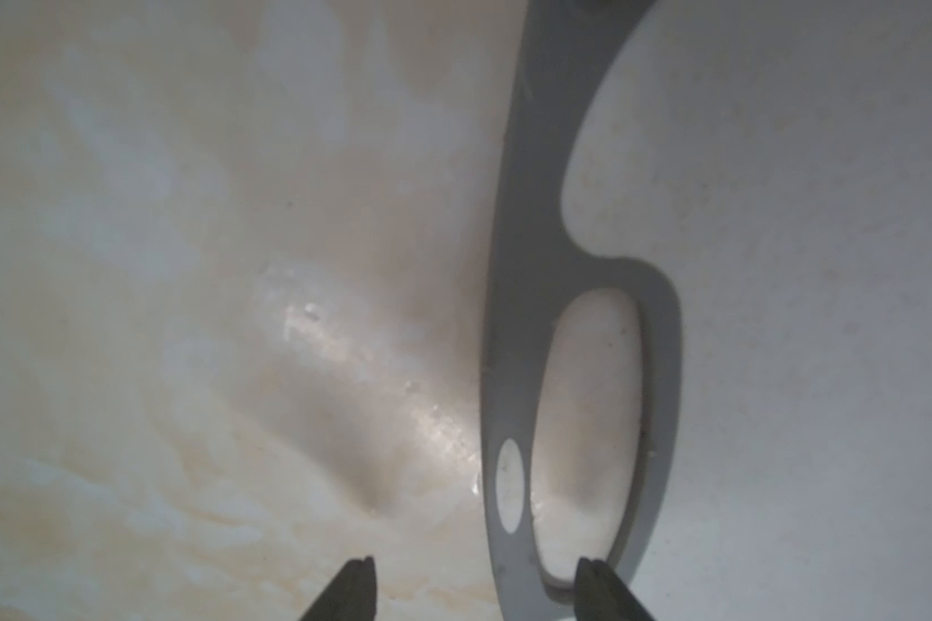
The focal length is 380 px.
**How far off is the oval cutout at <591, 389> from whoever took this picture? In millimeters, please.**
86 mm

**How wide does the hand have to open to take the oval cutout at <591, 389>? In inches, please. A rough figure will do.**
1 in

